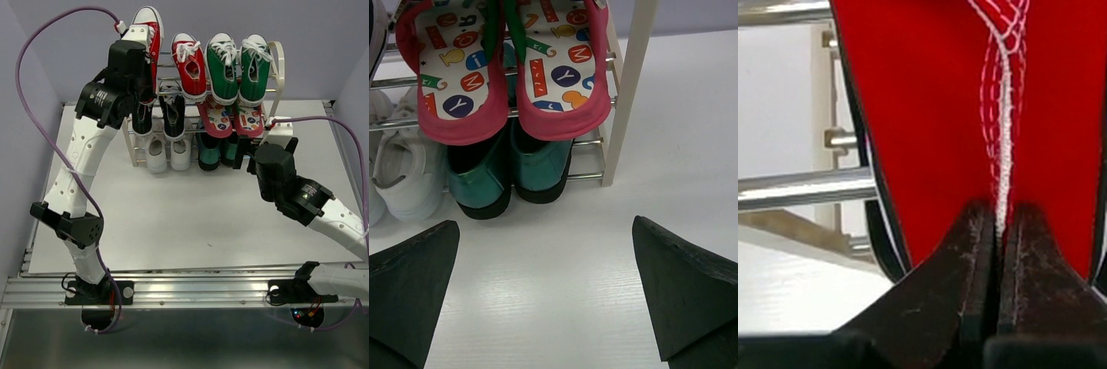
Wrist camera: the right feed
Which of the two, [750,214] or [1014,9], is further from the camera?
[750,214]

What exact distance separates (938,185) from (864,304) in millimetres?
408

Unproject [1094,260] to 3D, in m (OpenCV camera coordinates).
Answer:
(0.041, 0.018, 0.156)

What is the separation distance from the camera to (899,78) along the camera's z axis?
5.39 inches

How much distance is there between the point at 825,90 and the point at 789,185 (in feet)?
0.590

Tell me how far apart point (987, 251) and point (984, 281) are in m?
0.013

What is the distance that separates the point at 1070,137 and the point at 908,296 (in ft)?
0.202

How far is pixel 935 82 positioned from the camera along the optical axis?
13.4 cm

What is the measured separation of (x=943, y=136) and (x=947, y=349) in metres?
0.074

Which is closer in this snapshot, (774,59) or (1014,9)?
(1014,9)

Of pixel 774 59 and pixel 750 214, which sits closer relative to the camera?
pixel 750 214

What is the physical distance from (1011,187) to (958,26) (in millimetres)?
33

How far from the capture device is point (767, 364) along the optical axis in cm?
3.6

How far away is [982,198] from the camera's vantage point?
13.9cm

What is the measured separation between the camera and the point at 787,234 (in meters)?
0.267

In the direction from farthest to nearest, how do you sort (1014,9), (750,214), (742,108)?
1. (742,108)
2. (750,214)
3. (1014,9)

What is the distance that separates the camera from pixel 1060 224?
14.3cm

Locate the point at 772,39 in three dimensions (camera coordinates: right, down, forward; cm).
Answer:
(-12.6, -12.5, 58.8)

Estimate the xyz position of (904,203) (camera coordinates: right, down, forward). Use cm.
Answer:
(-0.3, 0.4, 15.1)

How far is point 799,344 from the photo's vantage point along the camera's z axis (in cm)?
3.6

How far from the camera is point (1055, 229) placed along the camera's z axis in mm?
143

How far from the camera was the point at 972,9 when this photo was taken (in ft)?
0.406

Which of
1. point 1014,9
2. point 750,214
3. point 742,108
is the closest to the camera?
point 1014,9
